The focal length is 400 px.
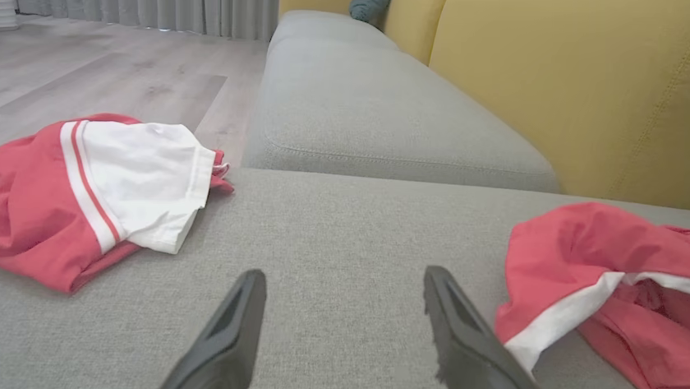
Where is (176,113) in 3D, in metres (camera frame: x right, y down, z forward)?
(-0.702, -0.336, 1.710)

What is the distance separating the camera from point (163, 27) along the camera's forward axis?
11.499ft

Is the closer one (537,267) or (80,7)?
(537,267)

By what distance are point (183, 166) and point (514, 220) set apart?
1.058 ft

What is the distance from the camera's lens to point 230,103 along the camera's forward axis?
1.923 meters

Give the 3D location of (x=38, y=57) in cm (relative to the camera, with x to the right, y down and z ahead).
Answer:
(-165.6, -73.8, 220.0)

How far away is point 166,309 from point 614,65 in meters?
0.783

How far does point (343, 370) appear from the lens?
220 millimetres

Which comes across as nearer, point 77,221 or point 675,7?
point 77,221

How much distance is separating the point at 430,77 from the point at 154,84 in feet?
4.838

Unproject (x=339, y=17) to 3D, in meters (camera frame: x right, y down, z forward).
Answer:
(-0.031, -0.994, 2.402)

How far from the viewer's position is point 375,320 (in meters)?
0.257

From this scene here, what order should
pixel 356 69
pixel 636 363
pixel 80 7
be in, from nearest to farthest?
1. pixel 636 363
2. pixel 356 69
3. pixel 80 7

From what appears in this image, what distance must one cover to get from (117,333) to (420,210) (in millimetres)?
285

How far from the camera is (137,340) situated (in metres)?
0.222

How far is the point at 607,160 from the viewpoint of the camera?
0.691 metres

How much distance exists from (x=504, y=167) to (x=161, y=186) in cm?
56.1

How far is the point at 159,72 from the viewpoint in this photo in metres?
2.244

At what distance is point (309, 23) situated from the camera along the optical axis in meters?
2.001

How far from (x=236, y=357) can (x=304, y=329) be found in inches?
6.79

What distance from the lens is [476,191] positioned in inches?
19.19

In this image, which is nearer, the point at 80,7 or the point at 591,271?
the point at 591,271

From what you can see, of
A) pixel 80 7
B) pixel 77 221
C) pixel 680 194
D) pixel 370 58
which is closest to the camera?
pixel 77 221
